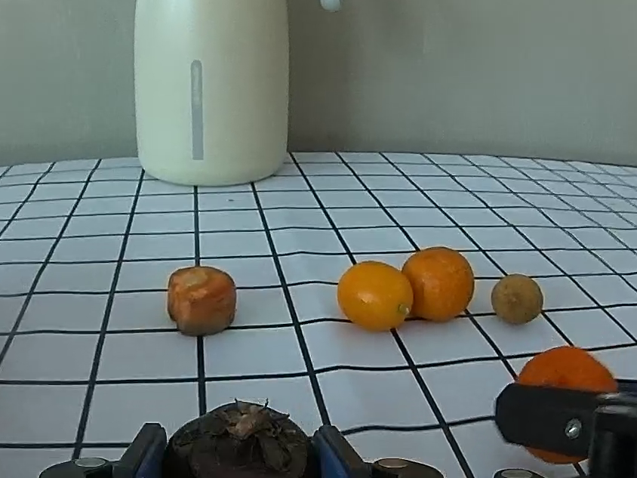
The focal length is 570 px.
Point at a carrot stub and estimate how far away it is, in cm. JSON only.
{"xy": [202, 300], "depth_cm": 26.4}
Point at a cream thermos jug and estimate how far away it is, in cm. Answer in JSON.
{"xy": [212, 31], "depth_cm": 40.1}
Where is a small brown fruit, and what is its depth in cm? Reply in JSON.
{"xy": [515, 299], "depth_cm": 26.6}
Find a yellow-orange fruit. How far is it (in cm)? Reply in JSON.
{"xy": [376, 295], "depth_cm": 26.1}
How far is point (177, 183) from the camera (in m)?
0.467
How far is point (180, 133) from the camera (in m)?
0.438
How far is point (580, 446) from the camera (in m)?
0.132
